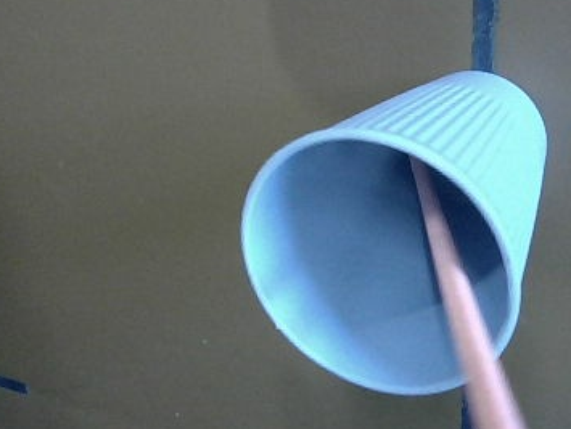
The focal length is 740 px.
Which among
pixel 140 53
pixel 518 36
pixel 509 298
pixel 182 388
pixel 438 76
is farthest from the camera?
pixel 182 388

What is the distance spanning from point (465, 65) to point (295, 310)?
11.6 centimetres

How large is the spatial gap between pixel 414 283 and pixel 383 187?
0.121 feet

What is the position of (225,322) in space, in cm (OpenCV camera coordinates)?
(-3.1, 5.7, 39.8)

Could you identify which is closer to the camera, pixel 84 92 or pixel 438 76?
pixel 438 76

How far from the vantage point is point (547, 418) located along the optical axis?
1.062 ft

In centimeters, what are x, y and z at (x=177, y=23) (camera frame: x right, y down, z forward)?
(-4.7, -8.4, 33.2)

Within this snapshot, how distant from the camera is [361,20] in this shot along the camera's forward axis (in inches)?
11.36

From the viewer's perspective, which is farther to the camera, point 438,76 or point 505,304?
point 438,76

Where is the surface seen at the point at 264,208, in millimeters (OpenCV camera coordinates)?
(-6, -2, 222)

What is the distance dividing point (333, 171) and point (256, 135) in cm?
10.0

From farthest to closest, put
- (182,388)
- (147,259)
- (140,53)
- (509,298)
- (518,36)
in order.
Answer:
(182,388), (147,259), (140,53), (518,36), (509,298)

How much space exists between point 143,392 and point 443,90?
0.298 metres

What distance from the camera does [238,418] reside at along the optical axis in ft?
1.398

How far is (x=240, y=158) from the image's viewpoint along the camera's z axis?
34.7 cm

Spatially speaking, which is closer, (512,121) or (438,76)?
(512,121)

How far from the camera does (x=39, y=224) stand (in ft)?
1.434

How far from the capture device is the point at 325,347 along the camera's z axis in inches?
9.04

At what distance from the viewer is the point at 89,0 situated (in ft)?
1.150

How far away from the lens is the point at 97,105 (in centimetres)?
37.6

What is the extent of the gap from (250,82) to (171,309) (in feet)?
0.482

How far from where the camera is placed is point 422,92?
0.783ft
